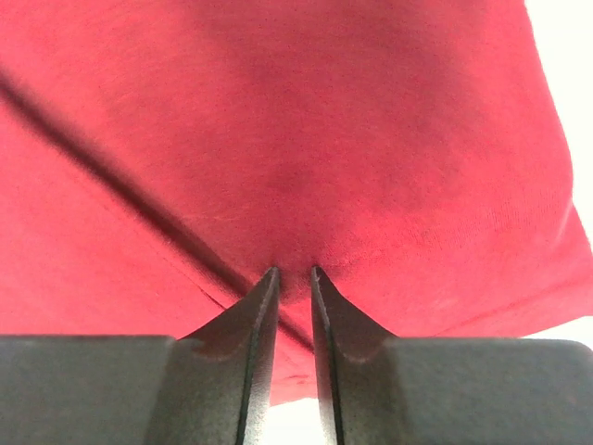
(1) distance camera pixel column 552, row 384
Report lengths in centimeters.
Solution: 3.1 centimeters
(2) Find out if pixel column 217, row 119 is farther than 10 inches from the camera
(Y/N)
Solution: N
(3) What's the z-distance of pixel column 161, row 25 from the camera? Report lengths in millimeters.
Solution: 98 millimeters
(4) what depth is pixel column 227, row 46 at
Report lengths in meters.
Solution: 0.102 meters
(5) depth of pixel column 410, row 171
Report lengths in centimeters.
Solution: 12.4 centimeters
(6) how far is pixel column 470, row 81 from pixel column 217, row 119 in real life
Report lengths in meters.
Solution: 0.076 meters
